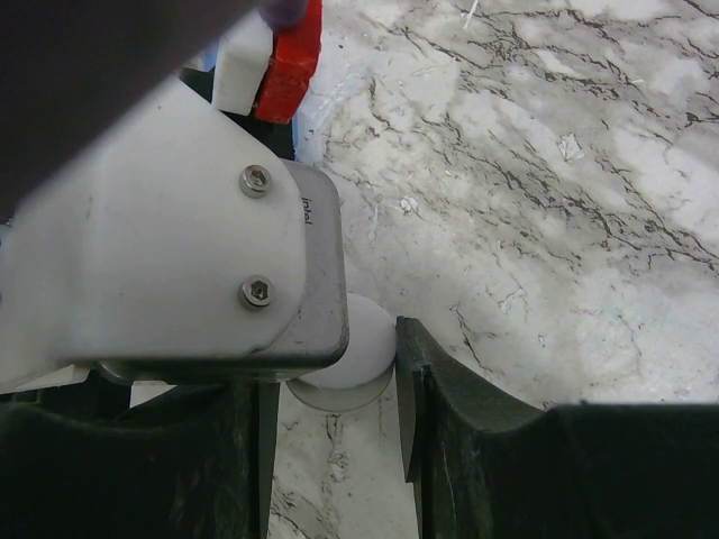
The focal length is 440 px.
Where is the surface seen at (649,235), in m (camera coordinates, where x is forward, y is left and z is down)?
(0.164, -0.108, -0.014)

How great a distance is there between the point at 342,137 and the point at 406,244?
60mm

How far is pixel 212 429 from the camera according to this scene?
0.213ft

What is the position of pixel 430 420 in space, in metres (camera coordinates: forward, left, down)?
(0.076, -0.012, 0.026)

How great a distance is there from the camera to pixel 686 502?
0.031m

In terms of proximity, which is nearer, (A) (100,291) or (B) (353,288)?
(A) (100,291)

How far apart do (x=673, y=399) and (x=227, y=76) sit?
0.176 m

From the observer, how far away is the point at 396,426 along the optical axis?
0.184 m

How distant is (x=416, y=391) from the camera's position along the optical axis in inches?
3.43

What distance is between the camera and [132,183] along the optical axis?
0.065 metres

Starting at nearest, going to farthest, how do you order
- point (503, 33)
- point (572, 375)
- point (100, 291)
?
point (100, 291)
point (572, 375)
point (503, 33)

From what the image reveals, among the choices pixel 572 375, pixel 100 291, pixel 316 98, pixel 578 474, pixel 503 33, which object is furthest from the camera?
pixel 316 98

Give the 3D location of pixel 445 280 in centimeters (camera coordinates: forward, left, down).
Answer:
(18.5, -3.5, 0.4)

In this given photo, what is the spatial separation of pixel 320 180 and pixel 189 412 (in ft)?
0.162

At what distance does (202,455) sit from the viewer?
0.196ft

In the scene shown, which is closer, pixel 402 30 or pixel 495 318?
pixel 495 318

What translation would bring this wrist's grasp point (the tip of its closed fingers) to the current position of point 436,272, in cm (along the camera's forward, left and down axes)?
(3.7, -3.8, -1.8)

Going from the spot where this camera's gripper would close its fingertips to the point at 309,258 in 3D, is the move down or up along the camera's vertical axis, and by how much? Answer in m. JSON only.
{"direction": "up", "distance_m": 0.021}

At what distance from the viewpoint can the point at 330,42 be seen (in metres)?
0.213

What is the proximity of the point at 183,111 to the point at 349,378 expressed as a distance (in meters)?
0.085

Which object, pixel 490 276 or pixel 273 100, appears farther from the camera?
pixel 490 276

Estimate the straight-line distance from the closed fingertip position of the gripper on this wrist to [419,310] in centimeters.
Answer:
4.9

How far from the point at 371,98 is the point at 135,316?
0.171 metres

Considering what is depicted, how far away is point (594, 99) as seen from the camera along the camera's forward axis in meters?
0.175

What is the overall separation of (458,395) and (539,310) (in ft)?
0.346

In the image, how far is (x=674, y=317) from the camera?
6.27 inches

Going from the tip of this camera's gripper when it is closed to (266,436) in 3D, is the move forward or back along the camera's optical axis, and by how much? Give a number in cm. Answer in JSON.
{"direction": "back", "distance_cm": 4.7}
